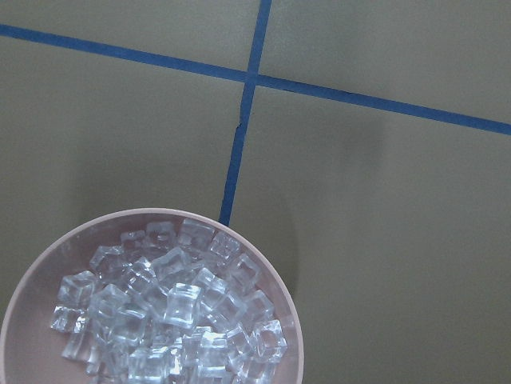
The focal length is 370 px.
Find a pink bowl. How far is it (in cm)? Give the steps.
Pixel: (57, 259)
Endpoints: (13, 296), (290, 296)
Apparent size = 290 - 13 = 277 px
Physical size ~ 18.4 cm
Distance = focal length * physical size / apparent size = 370 * 18.4 / 277 = 24.6 cm
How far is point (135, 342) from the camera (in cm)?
28.7
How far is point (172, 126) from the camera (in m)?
0.339
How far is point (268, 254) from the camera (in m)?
0.344
